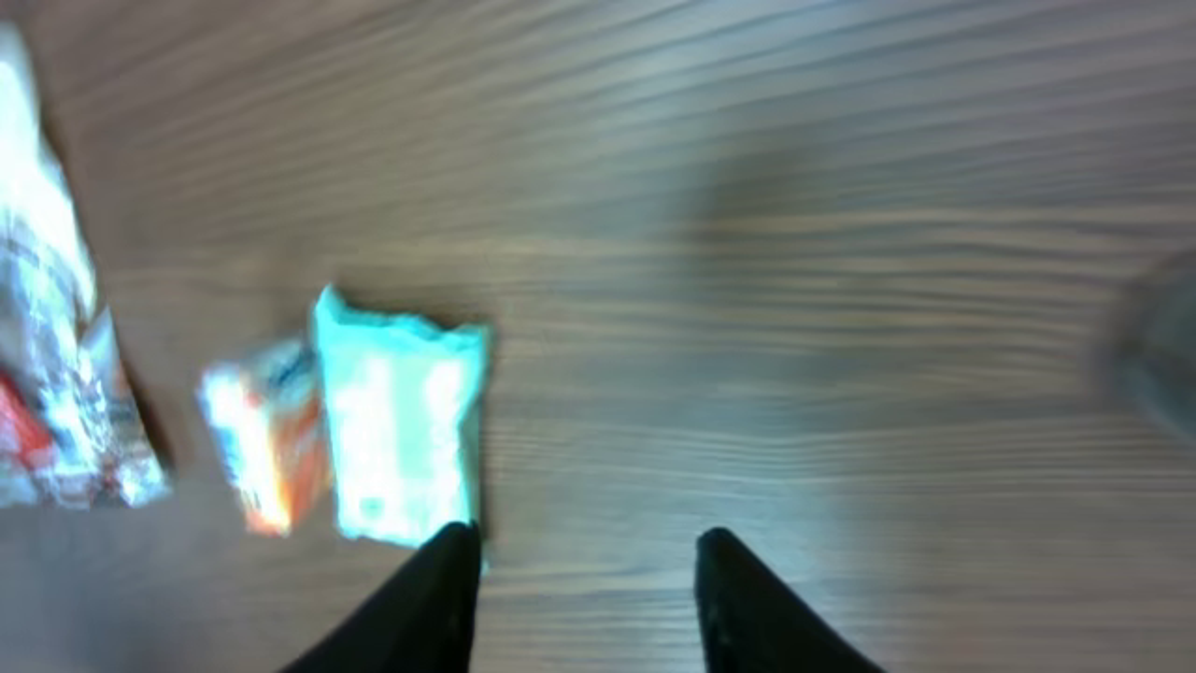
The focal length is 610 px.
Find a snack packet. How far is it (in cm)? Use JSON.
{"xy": [258, 389], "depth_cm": 24.5}
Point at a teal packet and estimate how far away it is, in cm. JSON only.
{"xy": [404, 367], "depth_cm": 25.0}
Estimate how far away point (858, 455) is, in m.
0.24
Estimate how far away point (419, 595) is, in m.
0.07
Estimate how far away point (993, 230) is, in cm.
20.6
